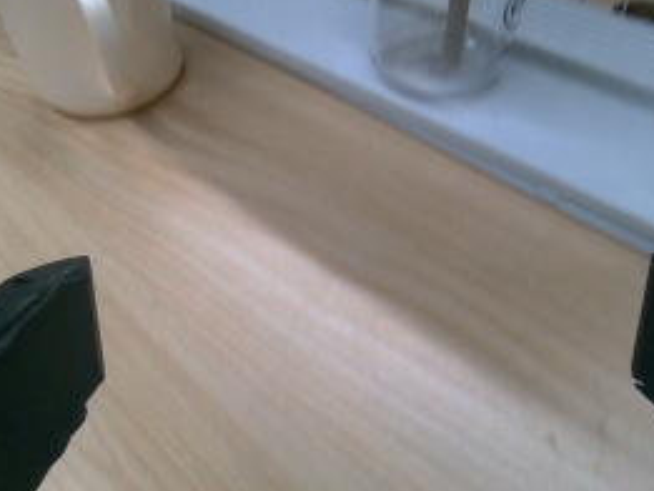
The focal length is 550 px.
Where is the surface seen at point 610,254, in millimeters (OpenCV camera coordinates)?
(120, 4, 232)

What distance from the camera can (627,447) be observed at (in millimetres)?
184

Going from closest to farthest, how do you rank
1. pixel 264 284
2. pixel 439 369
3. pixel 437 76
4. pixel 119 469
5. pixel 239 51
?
pixel 119 469
pixel 439 369
pixel 264 284
pixel 437 76
pixel 239 51

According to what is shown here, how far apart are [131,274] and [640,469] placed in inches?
7.83

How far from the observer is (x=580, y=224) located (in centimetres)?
24.2

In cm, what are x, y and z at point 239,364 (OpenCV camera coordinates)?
(-3.2, 4.4, 20.2)

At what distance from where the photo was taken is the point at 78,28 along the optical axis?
248 mm

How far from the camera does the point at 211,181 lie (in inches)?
10.20

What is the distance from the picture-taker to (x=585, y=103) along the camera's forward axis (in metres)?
0.266

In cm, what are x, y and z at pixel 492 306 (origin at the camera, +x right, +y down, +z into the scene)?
(6.5, 2.4, 21.7)

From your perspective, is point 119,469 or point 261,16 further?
point 261,16

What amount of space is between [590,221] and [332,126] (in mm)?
131

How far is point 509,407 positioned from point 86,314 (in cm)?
15.8

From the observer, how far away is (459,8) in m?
0.235

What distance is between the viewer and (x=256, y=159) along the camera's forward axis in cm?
26.8

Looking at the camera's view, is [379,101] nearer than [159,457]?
No

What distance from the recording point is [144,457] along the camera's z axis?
0.182 meters

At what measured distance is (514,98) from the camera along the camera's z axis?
10.60 inches

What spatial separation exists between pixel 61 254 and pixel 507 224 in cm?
19.5

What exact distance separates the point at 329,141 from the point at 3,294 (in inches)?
8.58

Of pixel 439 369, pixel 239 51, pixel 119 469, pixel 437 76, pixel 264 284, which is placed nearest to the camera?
pixel 119 469

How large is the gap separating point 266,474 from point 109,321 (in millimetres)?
87
